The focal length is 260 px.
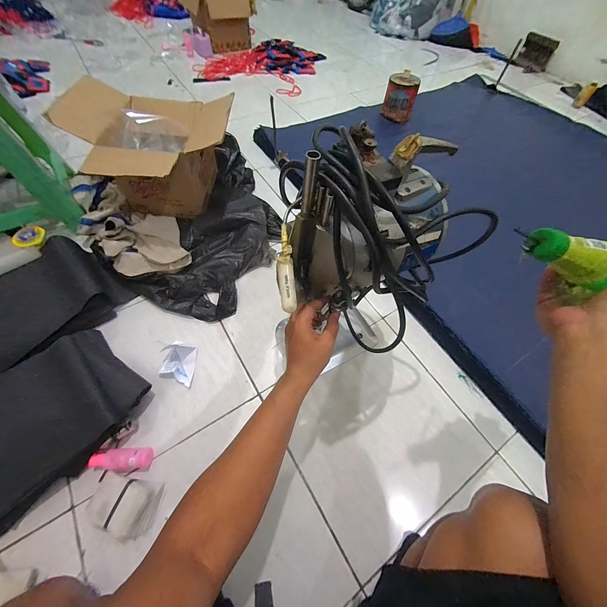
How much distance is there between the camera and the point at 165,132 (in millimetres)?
771

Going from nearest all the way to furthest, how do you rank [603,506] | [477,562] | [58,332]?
[603,506] → [477,562] → [58,332]

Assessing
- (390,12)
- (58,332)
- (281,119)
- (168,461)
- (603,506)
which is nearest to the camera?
(603,506)

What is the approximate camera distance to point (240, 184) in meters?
0.941

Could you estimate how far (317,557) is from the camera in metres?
0.491

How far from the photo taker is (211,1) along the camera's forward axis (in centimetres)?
143.5

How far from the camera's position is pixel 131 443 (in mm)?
558

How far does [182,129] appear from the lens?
796mm

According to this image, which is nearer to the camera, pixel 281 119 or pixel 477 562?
pixel 477 562

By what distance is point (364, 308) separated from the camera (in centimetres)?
76.7

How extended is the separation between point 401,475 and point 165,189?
1007 millimetres

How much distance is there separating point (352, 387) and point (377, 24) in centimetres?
273.5

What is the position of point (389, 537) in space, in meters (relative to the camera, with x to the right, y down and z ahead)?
(0.170, 0.463, 0.514)

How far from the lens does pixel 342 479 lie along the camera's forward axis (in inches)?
22.15

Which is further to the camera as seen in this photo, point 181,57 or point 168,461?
point 181,57

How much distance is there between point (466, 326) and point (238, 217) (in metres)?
0.778

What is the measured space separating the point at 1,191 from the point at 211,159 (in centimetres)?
69.5

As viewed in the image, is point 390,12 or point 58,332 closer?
point 58,332

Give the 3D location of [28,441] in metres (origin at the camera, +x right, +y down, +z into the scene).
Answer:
(-0.532, 0.267, 0.503)

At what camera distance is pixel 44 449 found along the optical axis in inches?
19.22

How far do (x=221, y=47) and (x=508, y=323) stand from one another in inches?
85.61

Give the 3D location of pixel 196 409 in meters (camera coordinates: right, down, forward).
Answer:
(-0.248, 0.247, 0.604)

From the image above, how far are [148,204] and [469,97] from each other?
5.944 ft
